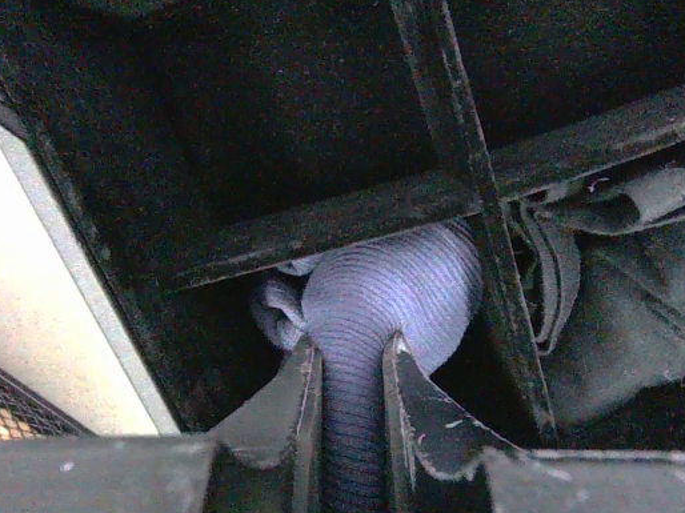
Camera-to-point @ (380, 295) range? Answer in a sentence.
From the look of it, the point @ (380, 295) is 5.2 in from the camera.
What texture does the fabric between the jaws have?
Fine ribbed lines
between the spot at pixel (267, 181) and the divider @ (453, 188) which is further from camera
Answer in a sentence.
In terms of distance to the camera, between the spot at pixel (267, 181) and the divider @ (453, 188) the larger belongs to the spot at pixel (267, 181).
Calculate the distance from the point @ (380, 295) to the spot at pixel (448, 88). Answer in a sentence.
The spot at pixel (448, 88) lies at a distance from the point @ (380, 295) of about 2.0 in.
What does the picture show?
A gripper is holding a ribbed bluish-grey fabric item over a black divided box, with dark grey cloth in a neighbouring compartment.
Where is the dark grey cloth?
In the compartment on the right
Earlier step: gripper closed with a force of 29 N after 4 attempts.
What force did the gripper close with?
It closed with a force of 29 N.
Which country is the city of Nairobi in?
Kenya
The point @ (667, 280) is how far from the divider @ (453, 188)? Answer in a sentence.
The segment joining the divider @ (453, 188) and the point @ (667, 280) has a length of 2.3 in.
